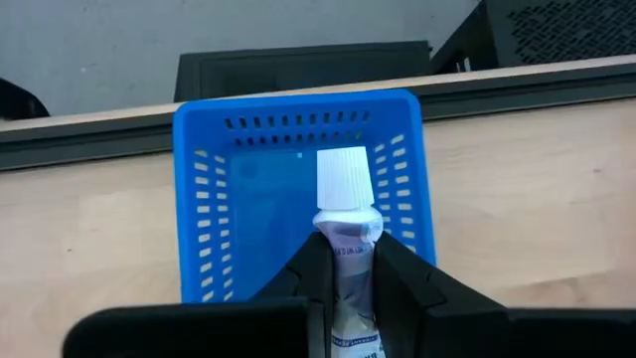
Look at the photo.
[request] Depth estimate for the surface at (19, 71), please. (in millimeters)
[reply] Somewhere near 1026 millimeters.
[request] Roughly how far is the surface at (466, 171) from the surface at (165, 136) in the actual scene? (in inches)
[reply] Roughly 7.4 inches in a straight line.
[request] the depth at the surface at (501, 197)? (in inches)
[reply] It's roughly 8.2 inches from the lens.
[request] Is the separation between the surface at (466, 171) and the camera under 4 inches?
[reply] nope
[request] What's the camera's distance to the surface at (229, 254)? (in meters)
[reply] Depth: 0.184 meters.
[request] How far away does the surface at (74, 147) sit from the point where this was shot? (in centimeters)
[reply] Maybe 18.9 centimeters.
